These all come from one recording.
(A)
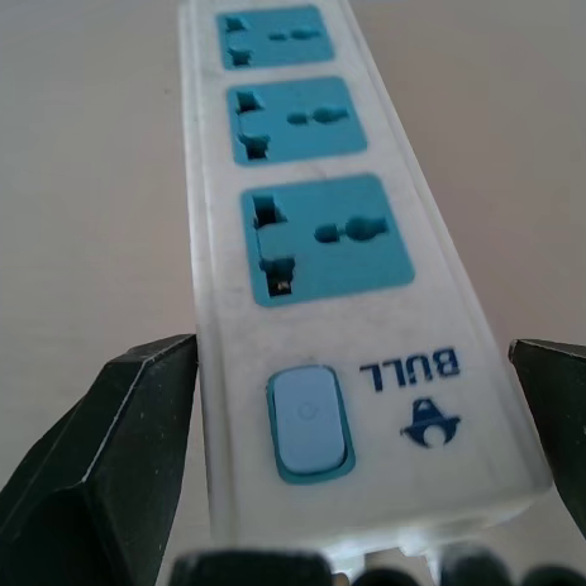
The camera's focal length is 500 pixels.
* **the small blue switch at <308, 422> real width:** 1.3 cm
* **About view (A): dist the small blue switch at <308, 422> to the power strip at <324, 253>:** 3.6 cm
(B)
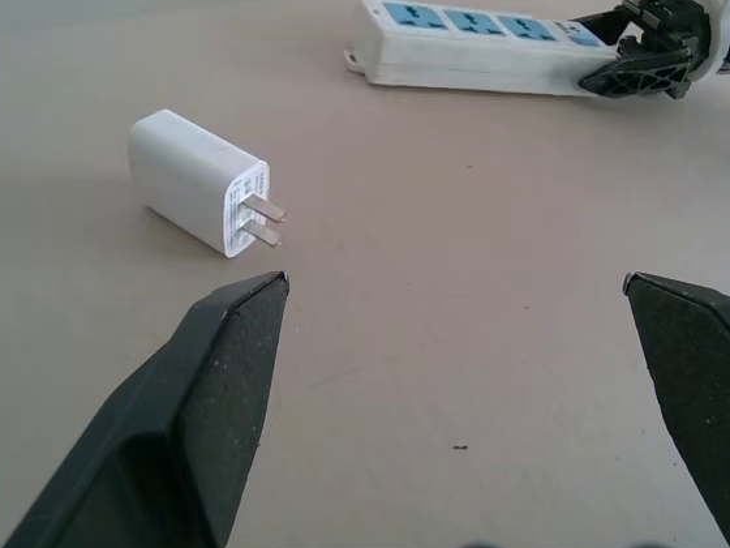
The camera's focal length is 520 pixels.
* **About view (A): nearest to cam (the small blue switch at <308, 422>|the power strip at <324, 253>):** the small blue switch
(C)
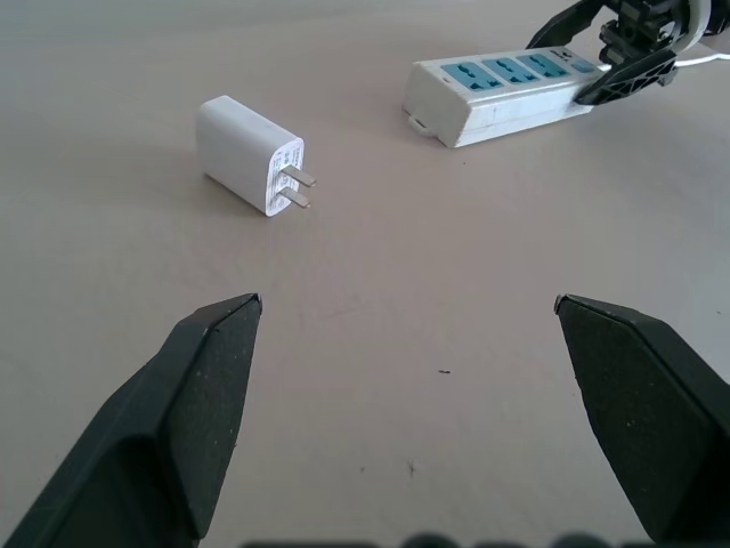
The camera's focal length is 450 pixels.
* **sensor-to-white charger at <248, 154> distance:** 20.4 cm
